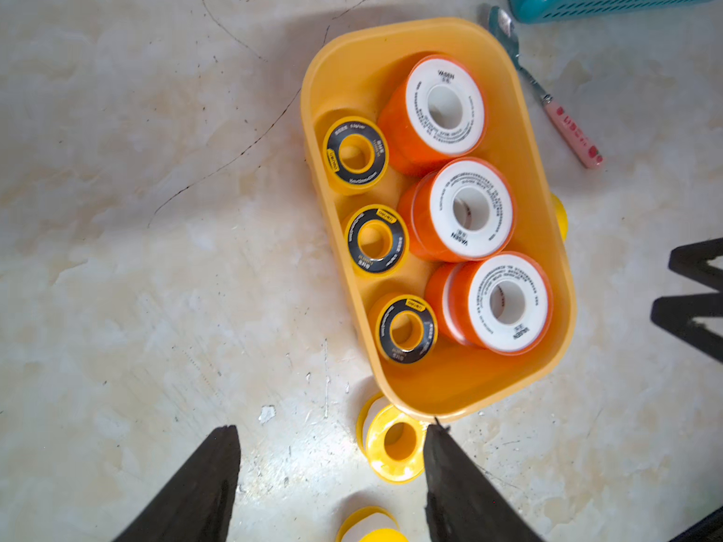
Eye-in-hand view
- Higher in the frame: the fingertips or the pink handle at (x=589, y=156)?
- In the frame, the pink handle at (x=589, y=156) appears higher than the fingertips.
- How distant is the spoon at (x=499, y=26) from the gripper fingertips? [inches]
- 14.0 inches, roughly.
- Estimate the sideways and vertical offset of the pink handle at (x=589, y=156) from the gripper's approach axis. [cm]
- To line the gripper up with the pink handle at (x=589, y=156) in its own frame, it should move 25.4 centimetres to the right and 4.5 centimetres up.
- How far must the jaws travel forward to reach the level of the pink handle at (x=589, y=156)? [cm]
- The pink handle at (x=589, y=156) is 25.0 centimetres ahead.
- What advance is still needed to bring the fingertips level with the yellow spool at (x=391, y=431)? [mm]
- I'd say 105 millimetres.
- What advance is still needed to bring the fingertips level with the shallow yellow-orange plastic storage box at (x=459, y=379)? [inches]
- About 4.4 inches along the axis.
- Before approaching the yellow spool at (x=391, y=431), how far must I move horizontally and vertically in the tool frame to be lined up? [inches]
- Aligning the claw with the yellow spool at (x=391, y=431) in the gripper's frame takes 2.1 inches to the right and 5.2 inches down.
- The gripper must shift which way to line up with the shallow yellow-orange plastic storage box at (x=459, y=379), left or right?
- For the shallow yellow-orange plastic storage box at (x=459, y=379), it's right.
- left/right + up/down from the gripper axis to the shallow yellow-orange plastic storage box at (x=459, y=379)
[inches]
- To line the gripper up with the shallow yellow-orange plastic storage box at (x=459, y=379) in its own frame, it should move 4.0 inches to the right and 3.4 inches down.
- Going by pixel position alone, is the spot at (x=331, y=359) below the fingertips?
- No.
